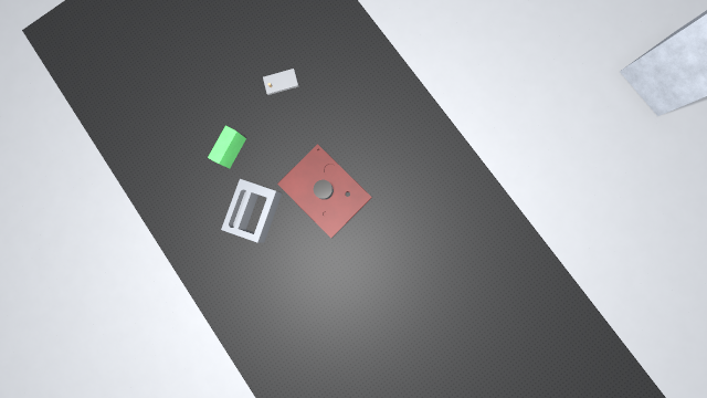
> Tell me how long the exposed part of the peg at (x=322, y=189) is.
~3.0 cm.
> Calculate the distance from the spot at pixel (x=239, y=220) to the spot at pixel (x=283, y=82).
~36.1 cm.
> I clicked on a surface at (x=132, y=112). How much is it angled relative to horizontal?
~0 degrees.
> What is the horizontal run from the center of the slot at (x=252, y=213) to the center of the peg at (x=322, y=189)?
~17.0 cm.
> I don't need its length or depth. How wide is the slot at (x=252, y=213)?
~4.0 cm.
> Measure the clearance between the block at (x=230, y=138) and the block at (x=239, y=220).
~5.7 cm.
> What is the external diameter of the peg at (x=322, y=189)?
~4.4 cm.
